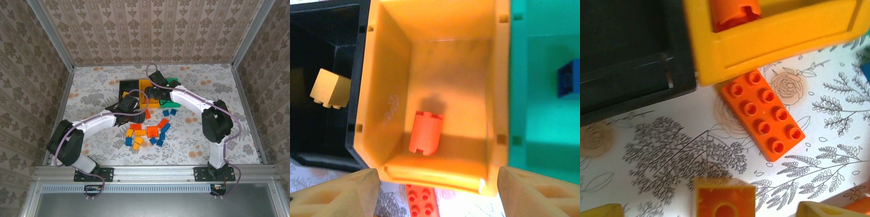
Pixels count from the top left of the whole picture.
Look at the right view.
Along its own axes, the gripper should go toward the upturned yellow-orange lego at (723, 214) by 8 mm to the right and 18 mm down.
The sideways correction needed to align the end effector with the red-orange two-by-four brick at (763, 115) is 38 mm to the right.
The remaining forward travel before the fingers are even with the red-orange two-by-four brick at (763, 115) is 75 mm.
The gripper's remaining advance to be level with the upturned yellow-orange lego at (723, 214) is 17 mm.
